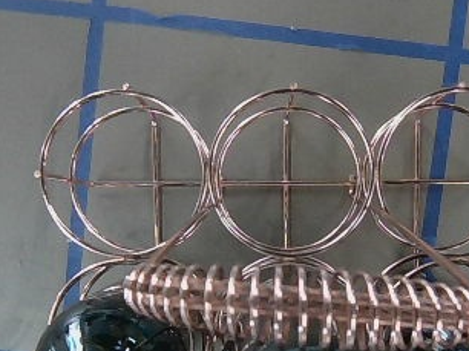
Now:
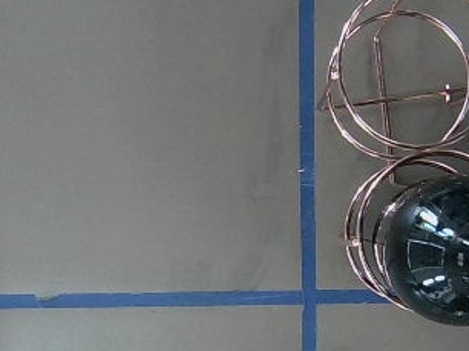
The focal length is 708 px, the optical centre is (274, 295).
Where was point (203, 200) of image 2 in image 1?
out of view
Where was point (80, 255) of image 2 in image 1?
out of view
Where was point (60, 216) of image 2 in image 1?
out of view
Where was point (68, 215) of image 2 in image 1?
out of view
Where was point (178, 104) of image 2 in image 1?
out of view
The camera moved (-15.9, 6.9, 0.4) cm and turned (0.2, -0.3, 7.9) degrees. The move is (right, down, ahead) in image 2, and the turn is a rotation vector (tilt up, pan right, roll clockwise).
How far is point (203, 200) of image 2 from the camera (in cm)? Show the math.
Match in image 1: out of view, so can't triangulate
Depth by eye ≈ 48.4 cm
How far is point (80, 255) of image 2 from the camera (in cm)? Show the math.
Match in image 1: out of view, so can't triangulate
Depth by eye ≈ 48.9 cm
